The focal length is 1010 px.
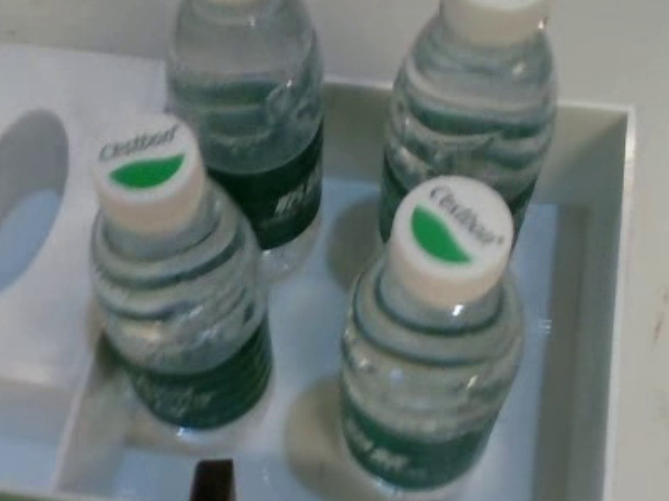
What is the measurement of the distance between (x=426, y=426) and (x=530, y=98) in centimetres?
11.5

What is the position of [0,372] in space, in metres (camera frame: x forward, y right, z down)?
(0.380, -0.127, 0.047)

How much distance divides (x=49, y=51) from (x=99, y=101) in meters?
0.04

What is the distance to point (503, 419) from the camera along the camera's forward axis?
44.8 centimetres

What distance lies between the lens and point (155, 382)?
1.216 ft

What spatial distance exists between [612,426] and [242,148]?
169 mm

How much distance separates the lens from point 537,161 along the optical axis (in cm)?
37.5

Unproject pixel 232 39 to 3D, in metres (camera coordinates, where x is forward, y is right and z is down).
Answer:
(0.350, -0.035, -0.072)

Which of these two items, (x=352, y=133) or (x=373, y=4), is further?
(x=373, y=4)

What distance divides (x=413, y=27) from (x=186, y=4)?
0.23 m

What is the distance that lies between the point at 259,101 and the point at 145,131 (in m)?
0.08

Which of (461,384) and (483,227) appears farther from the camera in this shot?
(461,384)

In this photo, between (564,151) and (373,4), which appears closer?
(564,151)

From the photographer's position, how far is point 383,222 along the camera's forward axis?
439 mm

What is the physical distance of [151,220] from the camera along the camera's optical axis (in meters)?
0.29

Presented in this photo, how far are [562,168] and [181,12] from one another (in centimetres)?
20.2

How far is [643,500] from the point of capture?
432mm

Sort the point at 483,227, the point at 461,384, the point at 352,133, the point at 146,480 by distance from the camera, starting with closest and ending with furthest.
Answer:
the point at 483,227 → the point at 461,384 → the point at 146,480 → the point at 352,133

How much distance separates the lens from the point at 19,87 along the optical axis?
444mm

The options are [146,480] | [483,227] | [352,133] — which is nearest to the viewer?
[483,227]

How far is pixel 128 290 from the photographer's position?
0.32 meters

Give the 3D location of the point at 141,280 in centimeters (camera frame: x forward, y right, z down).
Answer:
(31.7, -6.1, 0.9)

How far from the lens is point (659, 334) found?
18.45 inches
